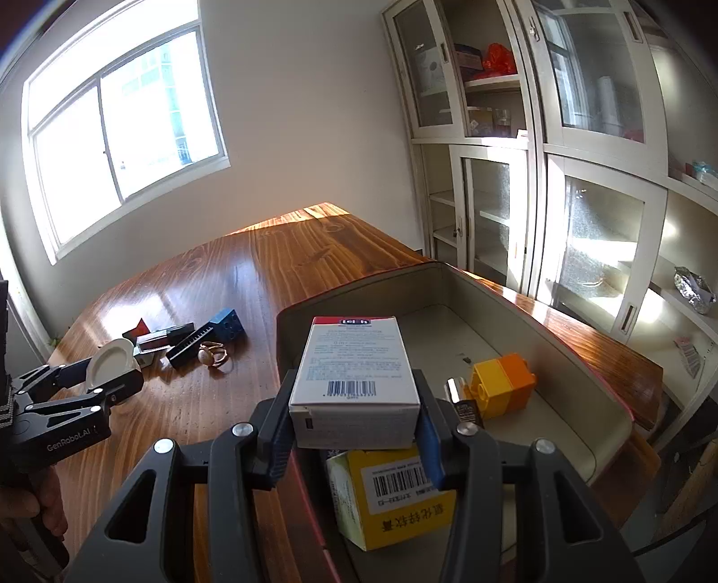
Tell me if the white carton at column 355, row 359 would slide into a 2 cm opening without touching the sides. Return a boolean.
false
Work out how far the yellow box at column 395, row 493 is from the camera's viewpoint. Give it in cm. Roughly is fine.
Close to 10 cm.
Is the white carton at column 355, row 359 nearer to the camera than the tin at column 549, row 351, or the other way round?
The white carton sits closer.
